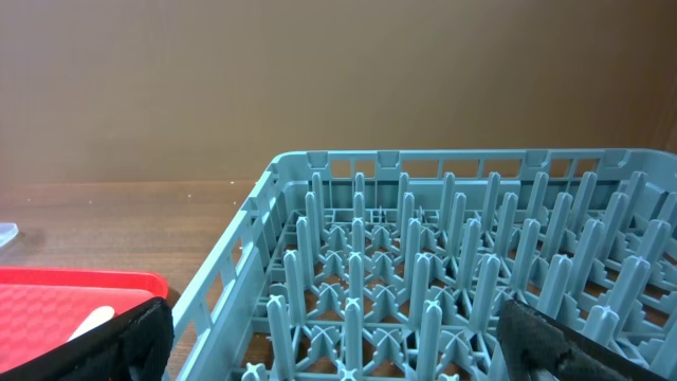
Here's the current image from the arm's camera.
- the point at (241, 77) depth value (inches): 22.4
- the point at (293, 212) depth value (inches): 18.6
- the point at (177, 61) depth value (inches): 22.3
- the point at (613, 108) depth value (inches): 21.6
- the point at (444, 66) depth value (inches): 21.3
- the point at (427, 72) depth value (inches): 21.5
